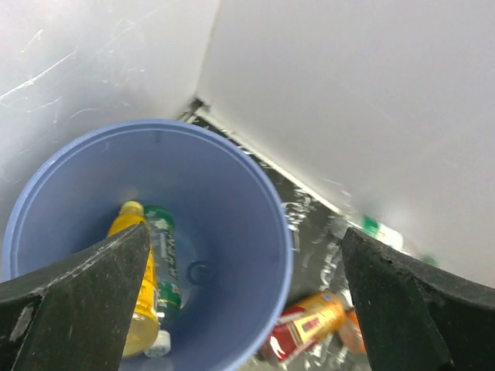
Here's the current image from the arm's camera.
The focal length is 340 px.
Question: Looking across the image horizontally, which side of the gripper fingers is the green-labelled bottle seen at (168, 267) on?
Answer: Left.

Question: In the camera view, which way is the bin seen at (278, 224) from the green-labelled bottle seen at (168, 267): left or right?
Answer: Right.

